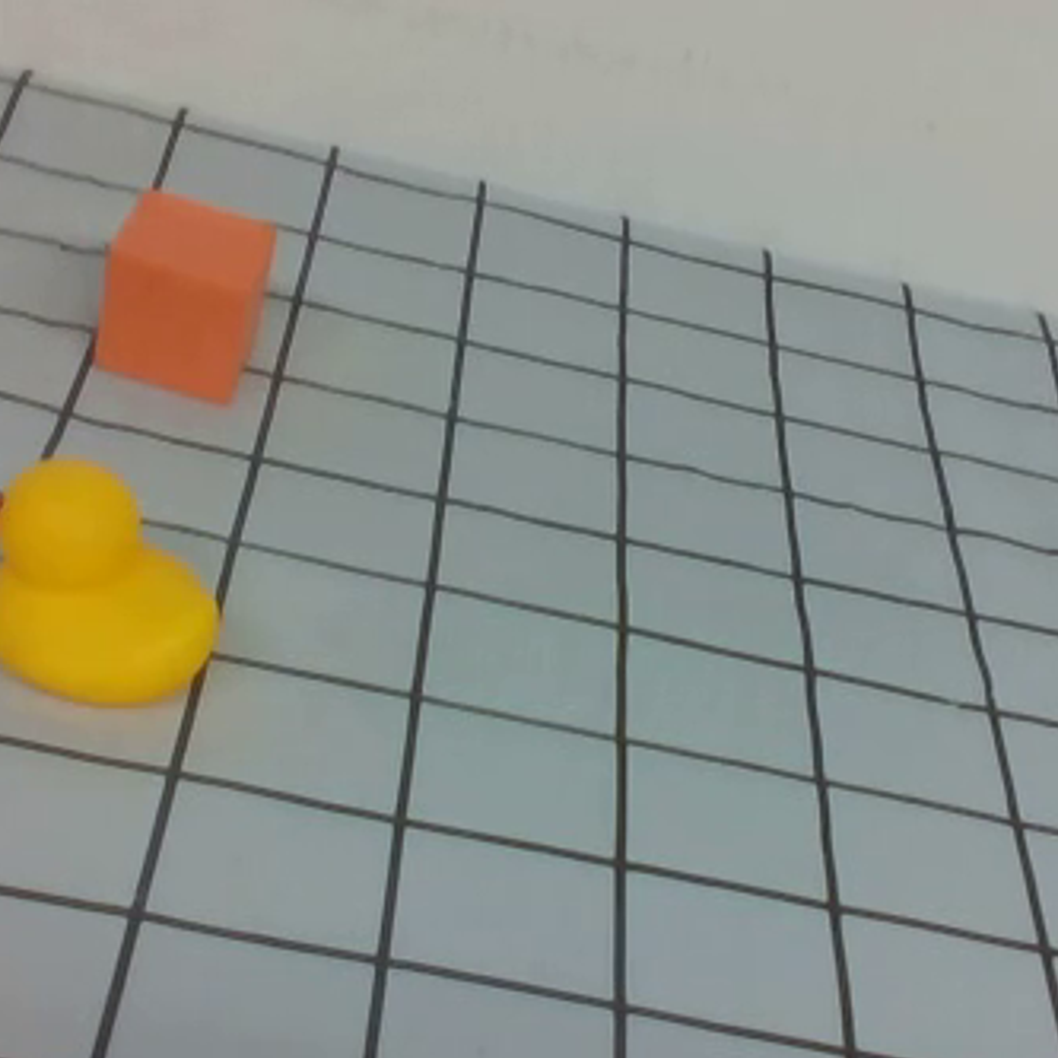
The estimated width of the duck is 5 cm.
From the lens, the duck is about 40 cm away.
